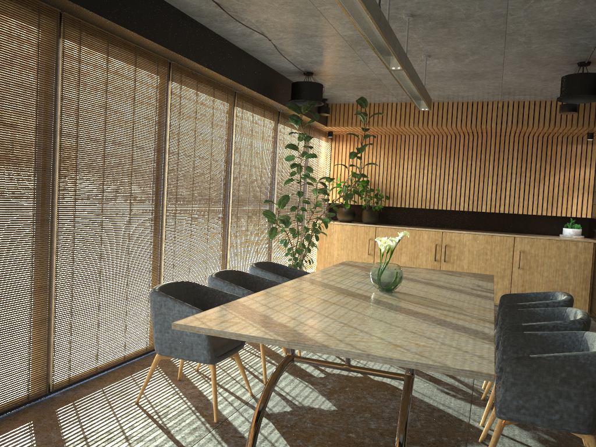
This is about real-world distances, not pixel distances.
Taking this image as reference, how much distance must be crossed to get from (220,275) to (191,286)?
60cm

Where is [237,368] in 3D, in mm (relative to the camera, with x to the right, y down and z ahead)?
(-601, 1435, 5100)

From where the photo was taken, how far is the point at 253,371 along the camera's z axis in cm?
504

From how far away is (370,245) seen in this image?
391 inches

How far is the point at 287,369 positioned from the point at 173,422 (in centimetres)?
155

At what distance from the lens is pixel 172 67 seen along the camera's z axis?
214 inches

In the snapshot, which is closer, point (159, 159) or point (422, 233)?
point (159, 159)

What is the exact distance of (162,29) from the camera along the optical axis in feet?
15.9

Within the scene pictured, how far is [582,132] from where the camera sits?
875 cm

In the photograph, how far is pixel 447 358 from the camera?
267cm

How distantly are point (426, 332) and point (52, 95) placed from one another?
3273 mm

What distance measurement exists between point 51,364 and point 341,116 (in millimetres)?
6788

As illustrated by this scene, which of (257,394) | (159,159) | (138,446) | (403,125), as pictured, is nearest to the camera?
(138,446)

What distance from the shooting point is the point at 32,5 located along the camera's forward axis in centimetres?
378

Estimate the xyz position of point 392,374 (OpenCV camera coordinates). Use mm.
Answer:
(617, 985, 3366)

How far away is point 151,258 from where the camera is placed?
17.4ft

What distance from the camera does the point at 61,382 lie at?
4.29 meters

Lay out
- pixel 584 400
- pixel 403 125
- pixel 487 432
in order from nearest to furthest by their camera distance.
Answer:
1. pixel 584 400
2. pixel 487 432
3. pixel 403 125

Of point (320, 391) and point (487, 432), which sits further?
point (320, 391)

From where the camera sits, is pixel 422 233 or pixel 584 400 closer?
pixel 584 400

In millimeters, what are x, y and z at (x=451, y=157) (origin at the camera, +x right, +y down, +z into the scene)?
(2955, -1273, 9945)

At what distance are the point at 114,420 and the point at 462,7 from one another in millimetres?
4485

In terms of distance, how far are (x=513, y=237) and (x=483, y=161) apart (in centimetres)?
160
